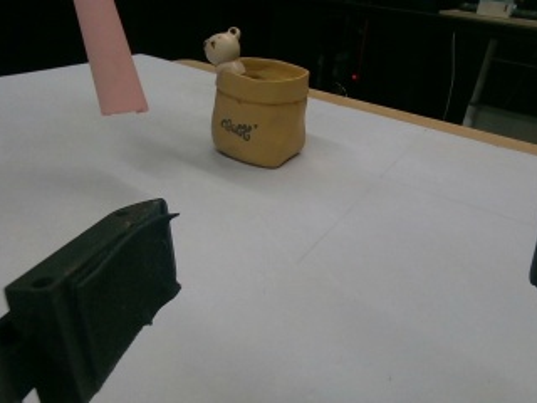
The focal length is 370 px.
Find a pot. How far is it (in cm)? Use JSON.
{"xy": [260, 113], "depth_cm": 29.2}
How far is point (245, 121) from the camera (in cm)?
29.7
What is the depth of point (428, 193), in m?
0.302
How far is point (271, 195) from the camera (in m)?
0.282
